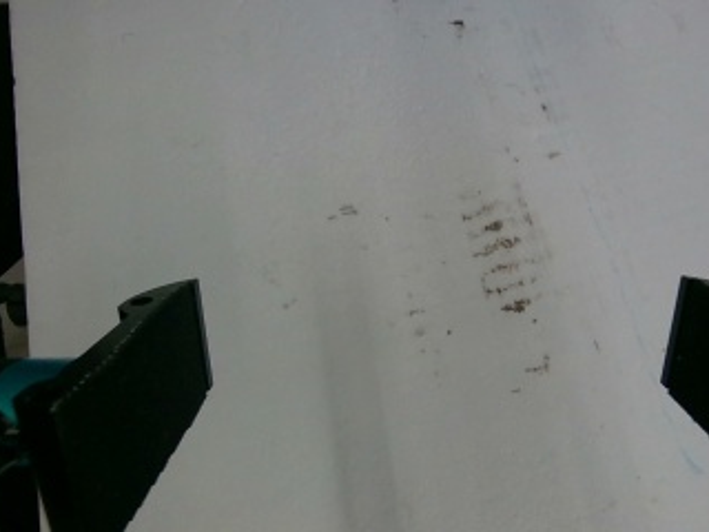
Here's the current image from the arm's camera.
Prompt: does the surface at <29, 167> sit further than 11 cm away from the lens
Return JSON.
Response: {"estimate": true}

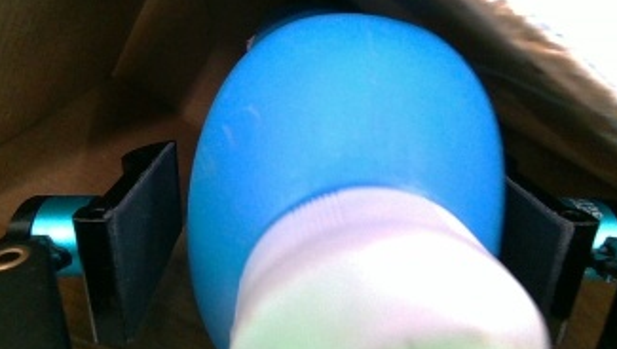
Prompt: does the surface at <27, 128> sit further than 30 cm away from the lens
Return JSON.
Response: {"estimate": false}

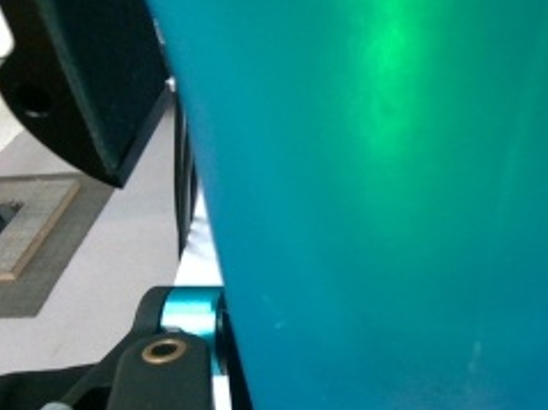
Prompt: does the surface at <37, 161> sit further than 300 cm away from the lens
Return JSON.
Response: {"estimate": false}

